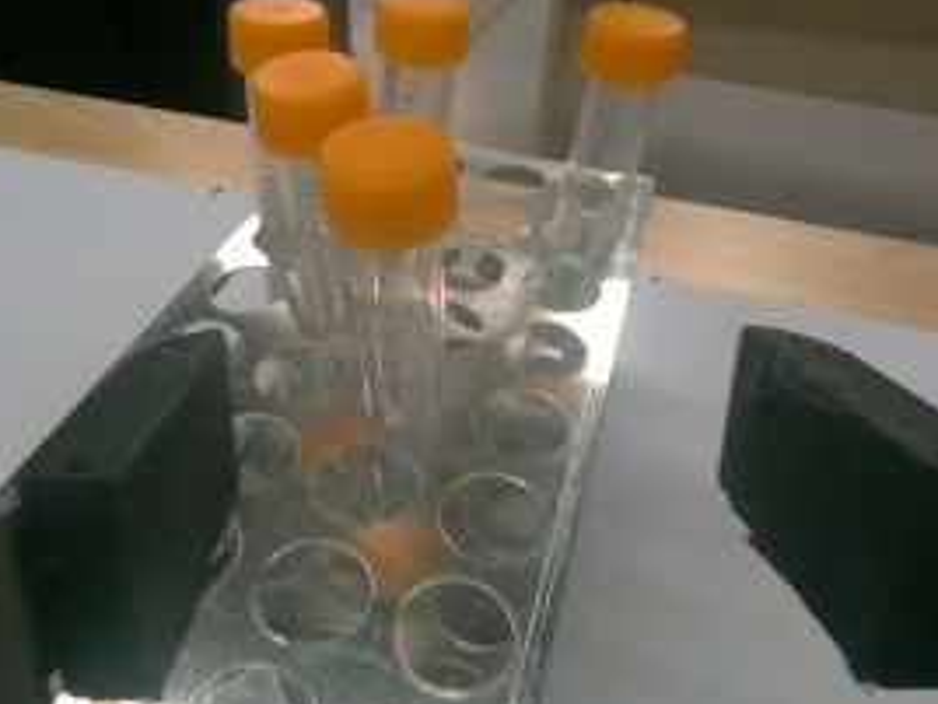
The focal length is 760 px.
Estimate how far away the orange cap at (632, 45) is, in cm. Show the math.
Physical size ≈ 2.1 cm
Opposite edges: (582, 45), (684, 45)
Size in pixels = 684 - 582 = 102 px
Distance = focal length × physical size / size in pixels = 760 × 2.1 / 102 = 15.6 cm
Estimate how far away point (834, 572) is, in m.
0.081
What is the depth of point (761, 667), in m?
0.193
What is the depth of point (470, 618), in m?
0.120
